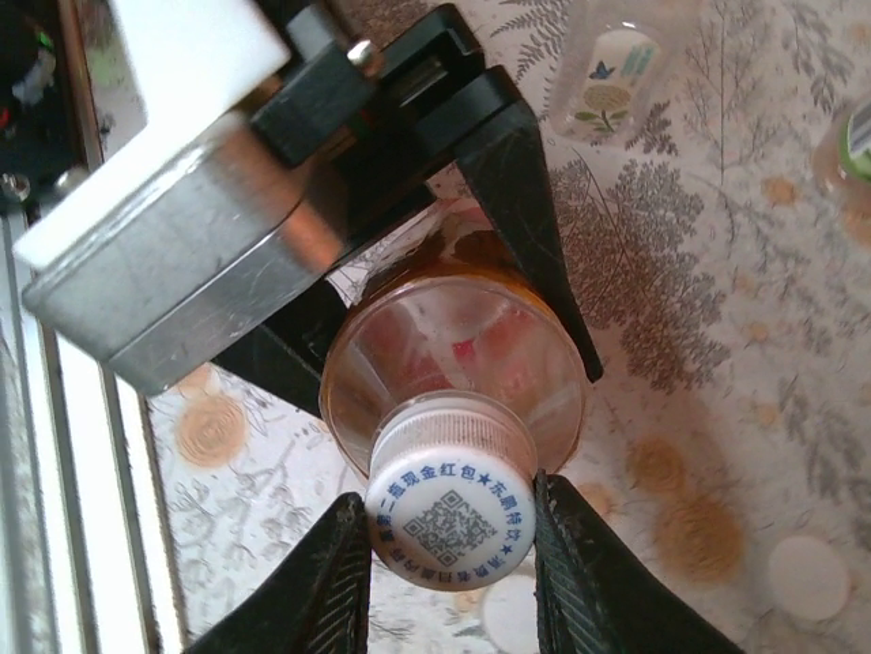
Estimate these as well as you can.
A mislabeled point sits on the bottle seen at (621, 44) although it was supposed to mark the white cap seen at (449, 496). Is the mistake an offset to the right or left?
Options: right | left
right
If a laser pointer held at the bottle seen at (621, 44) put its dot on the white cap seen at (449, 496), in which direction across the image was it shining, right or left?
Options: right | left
left
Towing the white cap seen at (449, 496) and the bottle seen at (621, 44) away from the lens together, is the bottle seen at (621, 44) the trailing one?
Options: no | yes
no
